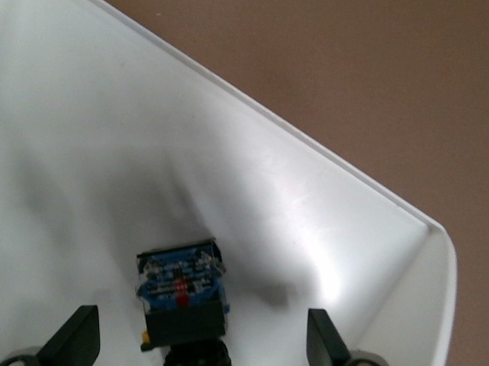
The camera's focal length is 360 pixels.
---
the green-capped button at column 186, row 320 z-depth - 146 mm
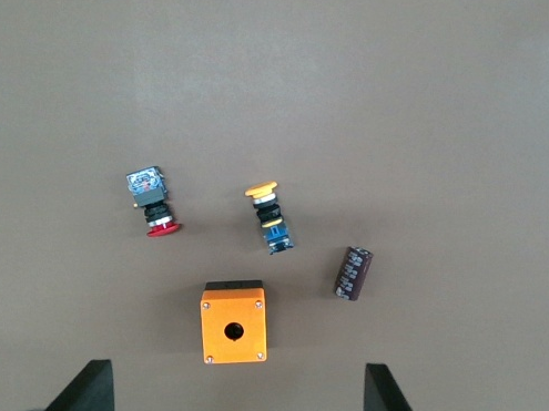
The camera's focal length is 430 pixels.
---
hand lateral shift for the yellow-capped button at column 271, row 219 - right by 14 mm
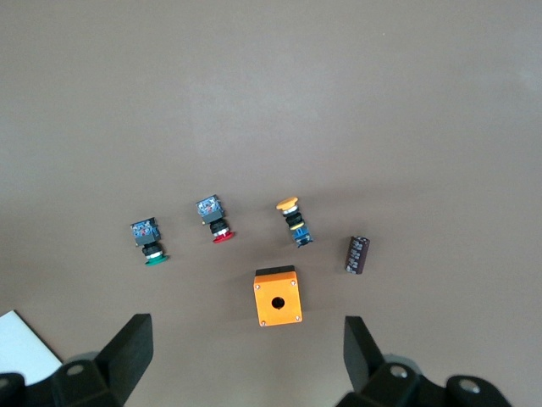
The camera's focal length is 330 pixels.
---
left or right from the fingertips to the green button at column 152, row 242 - left
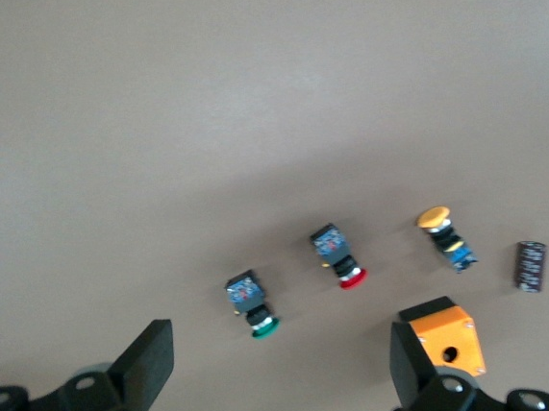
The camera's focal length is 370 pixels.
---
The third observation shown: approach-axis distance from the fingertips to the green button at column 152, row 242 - 394 mm
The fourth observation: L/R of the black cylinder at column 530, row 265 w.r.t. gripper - right
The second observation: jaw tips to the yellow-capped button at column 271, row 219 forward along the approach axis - 338 mm
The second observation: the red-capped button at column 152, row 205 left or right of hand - left
